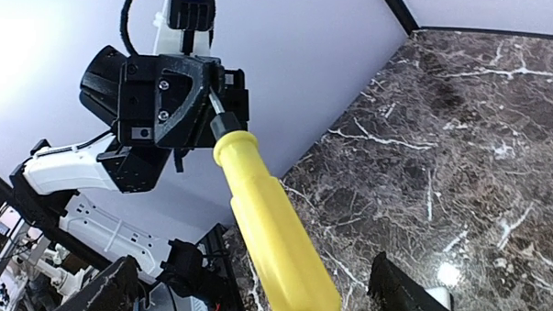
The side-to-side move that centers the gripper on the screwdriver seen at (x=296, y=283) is 1.2 centimeters to the right.
